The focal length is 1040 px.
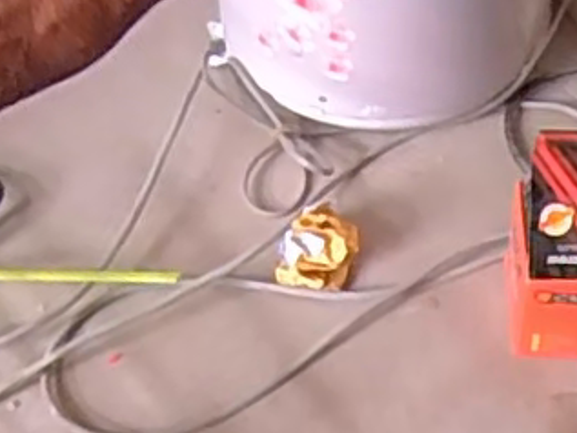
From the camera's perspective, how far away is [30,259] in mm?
731

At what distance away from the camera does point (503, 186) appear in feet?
2.448

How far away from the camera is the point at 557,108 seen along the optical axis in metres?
0.798

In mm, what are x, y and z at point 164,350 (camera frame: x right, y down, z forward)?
(-78, 85, 672)

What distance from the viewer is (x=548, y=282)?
1.928ft

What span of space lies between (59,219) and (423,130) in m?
0.271

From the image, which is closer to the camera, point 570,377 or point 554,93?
point 570,377

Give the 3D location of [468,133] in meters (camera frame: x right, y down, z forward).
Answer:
(0.135, -0.063, 0.775)

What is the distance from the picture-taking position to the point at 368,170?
0.761 m

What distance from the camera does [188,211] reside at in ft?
2.488

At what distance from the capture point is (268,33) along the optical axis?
731mm

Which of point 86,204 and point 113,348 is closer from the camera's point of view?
point 113,348

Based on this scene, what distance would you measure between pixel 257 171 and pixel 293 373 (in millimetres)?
171

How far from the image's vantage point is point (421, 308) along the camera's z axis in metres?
0.677

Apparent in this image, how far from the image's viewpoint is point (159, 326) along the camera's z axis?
26.85 inches

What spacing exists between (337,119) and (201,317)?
0.591 feet

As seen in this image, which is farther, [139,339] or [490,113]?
[490,113]

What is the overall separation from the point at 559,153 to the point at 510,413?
6.52 inches

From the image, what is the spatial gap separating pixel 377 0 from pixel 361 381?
245 mm

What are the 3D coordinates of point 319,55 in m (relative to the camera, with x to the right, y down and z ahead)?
(0.021, -0.111, 0.718)

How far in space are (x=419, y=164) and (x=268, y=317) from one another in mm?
172
